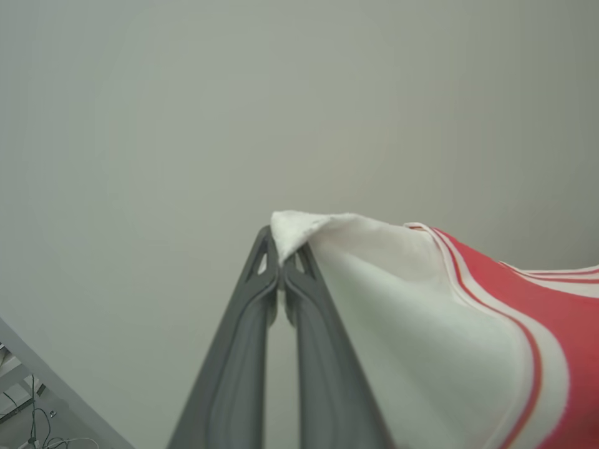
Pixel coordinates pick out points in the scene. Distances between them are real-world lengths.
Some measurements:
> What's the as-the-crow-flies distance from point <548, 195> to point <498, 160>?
5.5 inches
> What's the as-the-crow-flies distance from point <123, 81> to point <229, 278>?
12.6 inches
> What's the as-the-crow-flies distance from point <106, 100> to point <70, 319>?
12.9 inches
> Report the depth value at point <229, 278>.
18.7 inches
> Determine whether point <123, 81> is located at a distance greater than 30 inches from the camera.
No
